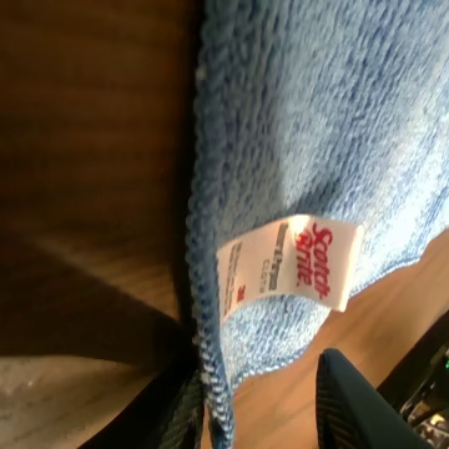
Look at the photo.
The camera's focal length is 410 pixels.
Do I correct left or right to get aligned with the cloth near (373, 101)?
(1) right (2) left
1
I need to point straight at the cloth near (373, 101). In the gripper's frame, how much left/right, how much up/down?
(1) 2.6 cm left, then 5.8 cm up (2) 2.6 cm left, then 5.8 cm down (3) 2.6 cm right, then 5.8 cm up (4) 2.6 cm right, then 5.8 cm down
3
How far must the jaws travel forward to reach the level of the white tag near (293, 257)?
1.2 cm
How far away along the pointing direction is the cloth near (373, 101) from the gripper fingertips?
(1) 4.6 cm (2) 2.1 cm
2
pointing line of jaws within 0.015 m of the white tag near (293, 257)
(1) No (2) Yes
1
